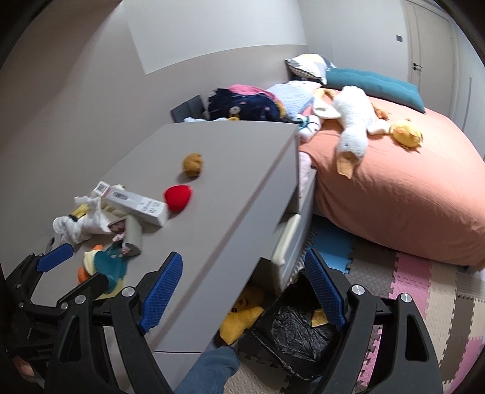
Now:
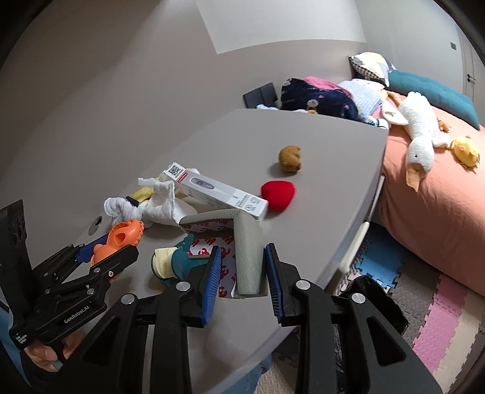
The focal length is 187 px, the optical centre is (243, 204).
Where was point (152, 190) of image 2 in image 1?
[87, 207]
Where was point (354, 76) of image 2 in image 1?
[290, 79]
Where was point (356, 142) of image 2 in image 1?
[260, 140]
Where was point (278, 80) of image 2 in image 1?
[205, 92]
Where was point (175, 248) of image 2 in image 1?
[97, 251]
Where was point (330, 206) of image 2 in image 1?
[221, 201]
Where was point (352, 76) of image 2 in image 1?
[289, 78]
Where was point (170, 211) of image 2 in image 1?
[97, 221]
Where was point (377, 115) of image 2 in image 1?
[308, 112]
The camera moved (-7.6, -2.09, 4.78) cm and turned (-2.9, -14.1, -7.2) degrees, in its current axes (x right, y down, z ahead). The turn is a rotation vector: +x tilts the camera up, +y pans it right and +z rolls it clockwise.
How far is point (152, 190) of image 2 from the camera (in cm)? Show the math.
Match in image 1: (87, 207)
Lens distortion: too large to triangulate
Depth by eye ≈ 29.3 cm
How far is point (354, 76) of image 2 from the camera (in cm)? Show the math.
Match in image 1: (290, 79)
Lens distortion: too large to triangulate
Depth by eye ≈ 123.3 cm
